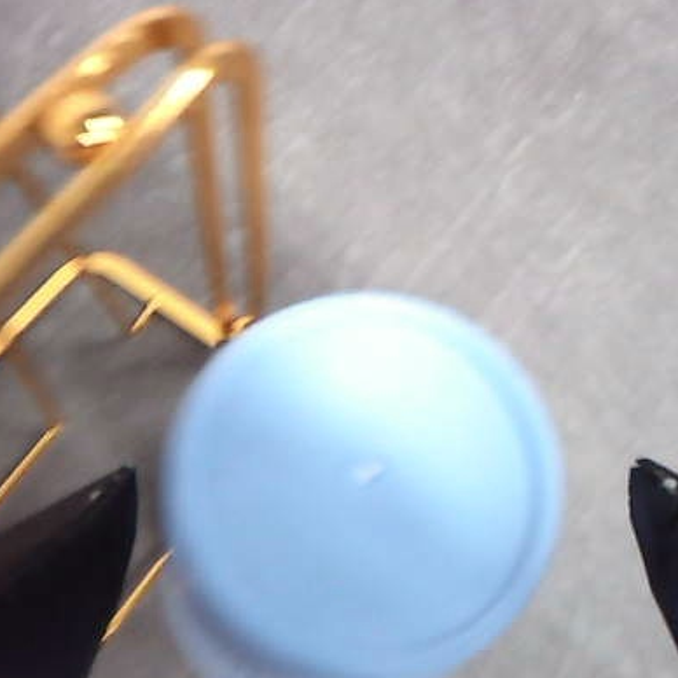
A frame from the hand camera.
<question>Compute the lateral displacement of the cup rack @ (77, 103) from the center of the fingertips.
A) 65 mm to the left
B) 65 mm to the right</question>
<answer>A)</answer>
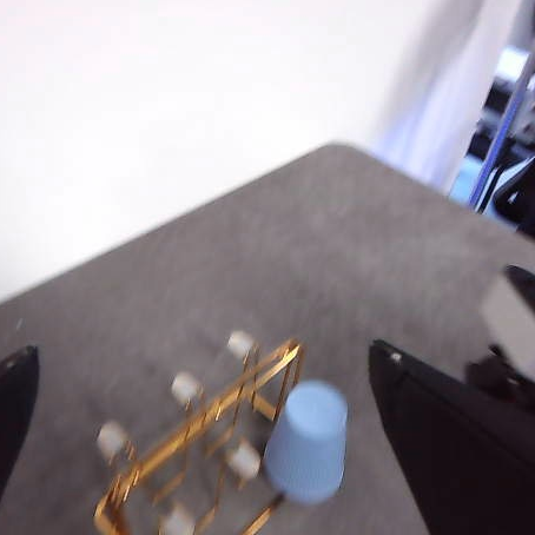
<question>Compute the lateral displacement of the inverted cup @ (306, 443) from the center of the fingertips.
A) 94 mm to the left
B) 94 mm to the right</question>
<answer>B)</answer>
